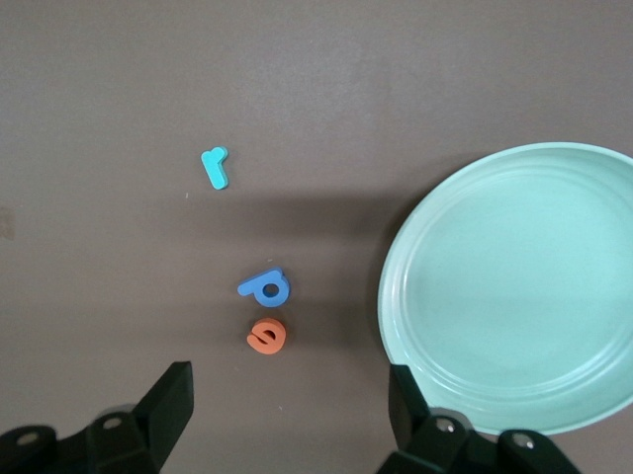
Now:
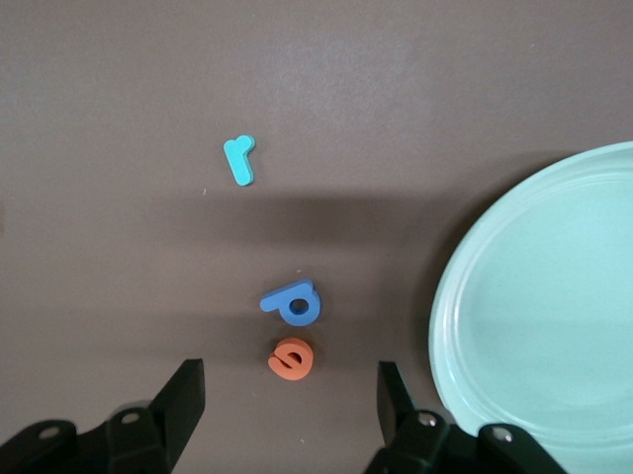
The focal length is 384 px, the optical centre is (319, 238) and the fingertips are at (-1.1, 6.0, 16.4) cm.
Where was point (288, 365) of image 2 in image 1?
[264, 341]
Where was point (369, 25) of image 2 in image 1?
[318, 52]
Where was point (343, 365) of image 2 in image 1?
[312, 340]
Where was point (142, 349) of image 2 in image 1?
[138, 335]
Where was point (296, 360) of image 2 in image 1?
[270, 337]
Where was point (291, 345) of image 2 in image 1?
[266, 323]
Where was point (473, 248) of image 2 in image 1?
[414, 235]
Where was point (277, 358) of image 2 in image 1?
[254, 336]
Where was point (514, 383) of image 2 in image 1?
[457, 350]
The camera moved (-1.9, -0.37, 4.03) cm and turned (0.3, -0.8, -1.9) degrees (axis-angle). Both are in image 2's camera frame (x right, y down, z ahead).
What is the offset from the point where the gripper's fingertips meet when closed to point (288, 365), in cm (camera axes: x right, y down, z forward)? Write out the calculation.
In image 1: (264, 341)
Lens distortion: small
Without the rotation = (264, 341) rotated by (-0.3, 0.8, 1.9) degrees = (266, 341)
Parallax in y = 341 - 365 = -24 px
Pixels from centre = 341 - 238 = 103 px
Depth = (focal length × move down - pixels from centre × move ahead) / parallax = (384 × (-0.37) - 103 × 4.03) / (-24) = (-142.08 - 415.09) / (-24) = -557.17 / (-24) = 23.2 cm
Right of the camera = (x - centre x) × depth / focal length = (288 - 319) × 23.2 / 384 = -1.9 cm
Down from the camera = (y - centre y) × depth / focal length = (365 - 238) × 23.2 / 384 = 7.7 cm
Offset = (right, down, depth) - fingertips = (-1.9, 7.7, 23.2) - (-1.1, 6.0, 16.4) = (-0.8, 1.7, 6.8) cm
Between the fingers? no
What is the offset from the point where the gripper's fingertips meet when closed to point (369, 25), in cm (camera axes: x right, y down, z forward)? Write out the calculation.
In image 1: (318, 52)
Lens distortion: small
Without the rotation = (318, 52) rotated by (-0.3, 0.8, 1.9) degrees = (329, 55)
Parallax in x = 329 - 369 = -40 px
Pixels from centre = 329 - 319 = 10 px
Depth = (focal length × move right - pixels from centre × move ahead) / parallax = (384 × (-1.9) - 10 × 4.03) / (-40) = (-729.6 - 40.3) / (-40) = -769.9 / (-40) = 19.2 cm
Right of the camera ≈ 2.5 cm
Down from the camera ≈ -10.8 cm
Offset = (right, down, depth) - fingertips = (2.5, -10.8, 19.2) - (-1.1, 6.0, 16.4) = (3.6, -16.8, 2.8) cm
Between the fingers? no
